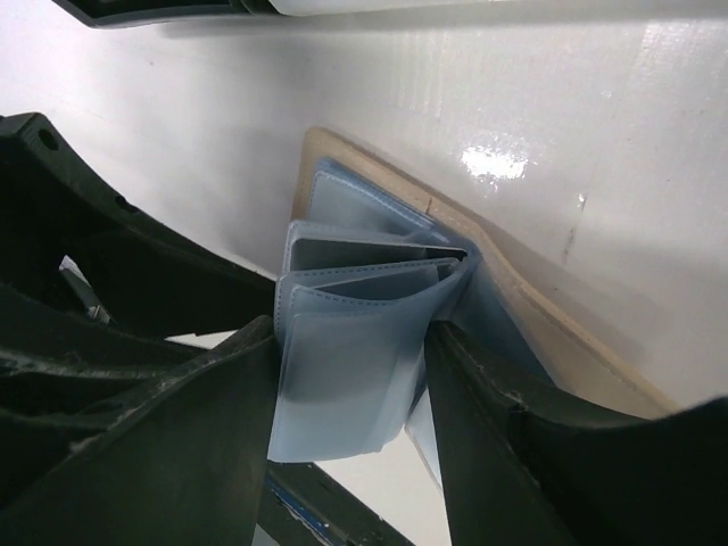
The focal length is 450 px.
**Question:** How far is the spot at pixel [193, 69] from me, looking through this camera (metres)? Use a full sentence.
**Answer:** The spot at pixel [193, 69] lies at roughly 0.205m from the camera.

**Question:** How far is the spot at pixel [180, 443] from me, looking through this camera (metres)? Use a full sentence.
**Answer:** The spot at pixel [180, 443] lies at roughly 0.064m from the camera.

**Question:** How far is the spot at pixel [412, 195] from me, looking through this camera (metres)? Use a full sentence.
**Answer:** The spot at pixel [412, 195] lies at roughly 0.154m from the camera.

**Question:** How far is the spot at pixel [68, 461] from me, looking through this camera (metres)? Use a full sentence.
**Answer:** The spot at pixel [68, 461] lies at roughly 0.044m from the camera.

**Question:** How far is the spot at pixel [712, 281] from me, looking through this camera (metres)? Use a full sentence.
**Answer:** The spot at pixel [712, 281] lies at roughly 0.108m from the camera.

